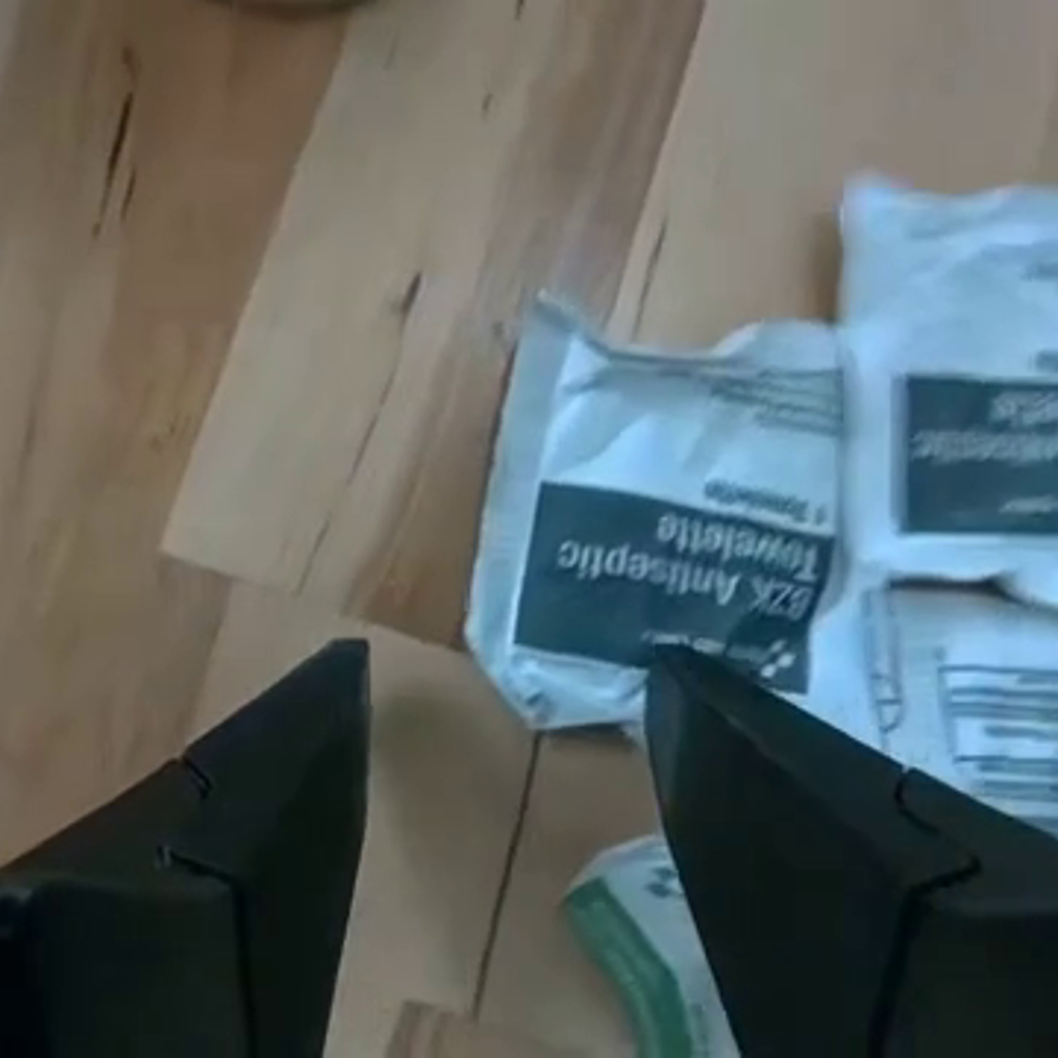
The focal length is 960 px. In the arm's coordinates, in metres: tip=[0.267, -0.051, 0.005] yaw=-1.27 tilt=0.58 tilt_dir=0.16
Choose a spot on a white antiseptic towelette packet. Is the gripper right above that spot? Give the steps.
White antiseptic towelette packet: at (674, 574)
Spot straight below the gripper: (514, 702)
Gap right in the image ≈ 0.019 m
Gap up in the image ≈ 0.015 m
Image right, in the arm's axes = (cos(yaw), sin(yaw)) = (cos(-1.27), sin(-1.27)) = (0.296, -0.955)
Image up, in the arm's axes = (-sin(yaw), cos(yaw)) = (0.955, 0.296)
Move = gap right × image right + gap up × image up = 0.019 × (0.296, -0.955) + 0.015 × (0.955, 0.296) = (0.020, -0.014) m
New position = tip + move = (0.267, -0.051) + (0.020, -0.014) = (0.287, -0.065) m
Length of the move = √(0.020² + (-0.014)²) = 0.024 m
Lined up (within 0.02 m)? 0.024 ≥ 0.02, so no
